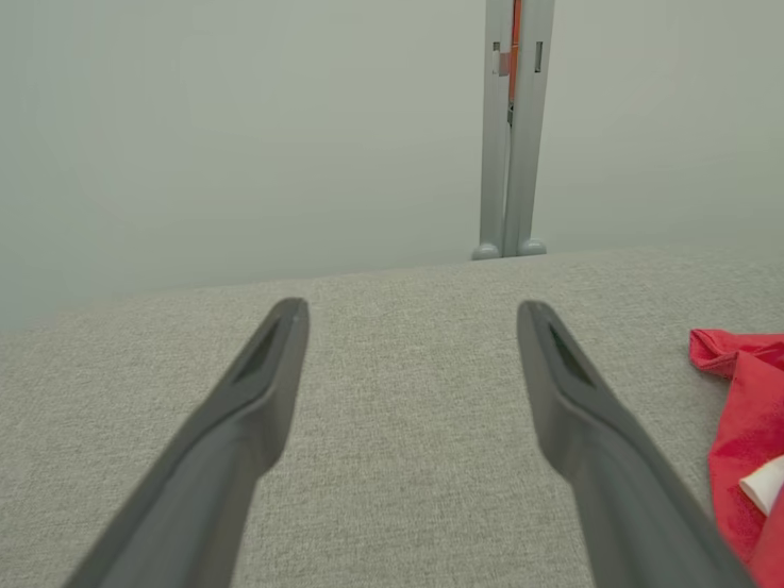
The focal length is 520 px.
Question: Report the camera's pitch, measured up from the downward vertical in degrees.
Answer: 59

